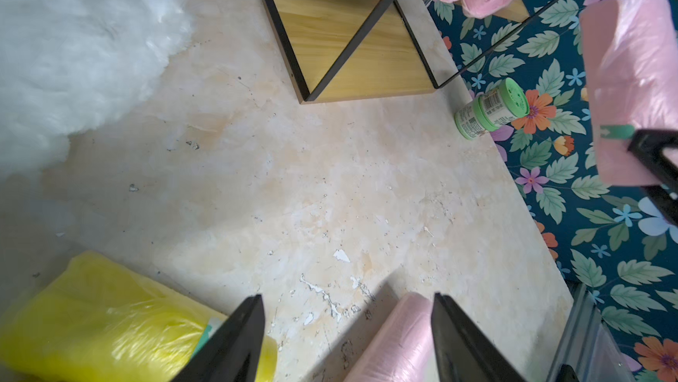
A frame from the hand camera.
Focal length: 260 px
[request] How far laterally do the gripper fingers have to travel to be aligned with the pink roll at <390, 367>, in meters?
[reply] 0.031 meters right.
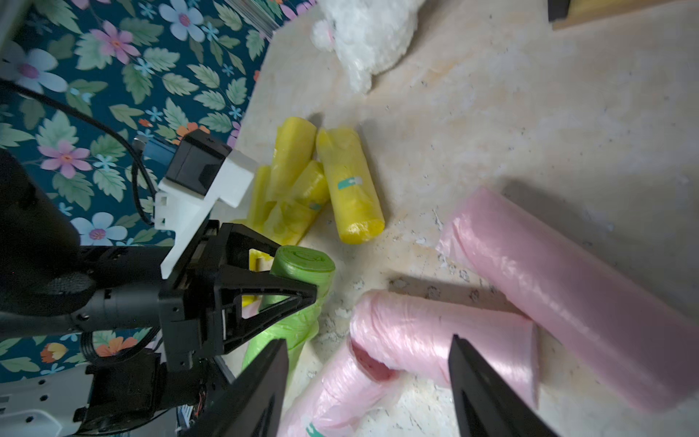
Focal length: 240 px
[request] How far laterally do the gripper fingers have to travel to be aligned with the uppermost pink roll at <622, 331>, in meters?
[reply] 0.123 meters right.
